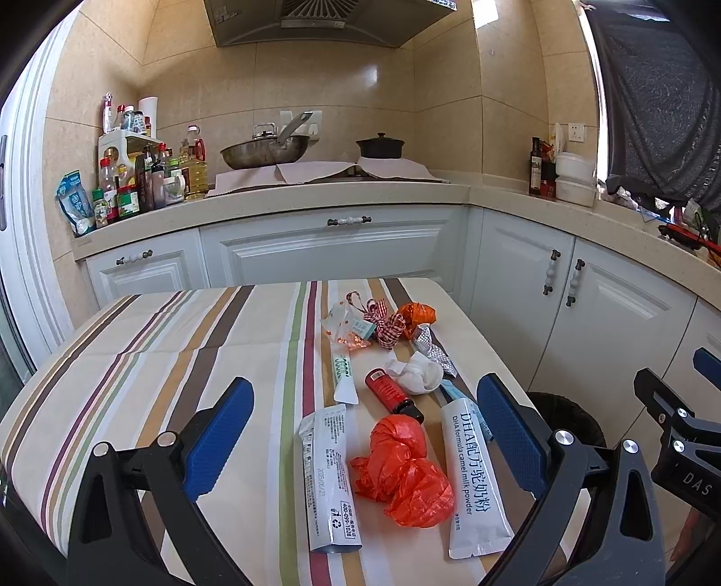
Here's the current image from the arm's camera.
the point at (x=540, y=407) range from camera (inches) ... 18.0
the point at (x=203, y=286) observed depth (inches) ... 25.2
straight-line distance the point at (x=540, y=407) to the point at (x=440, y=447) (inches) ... 15.8
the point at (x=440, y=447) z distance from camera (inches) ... 8.1
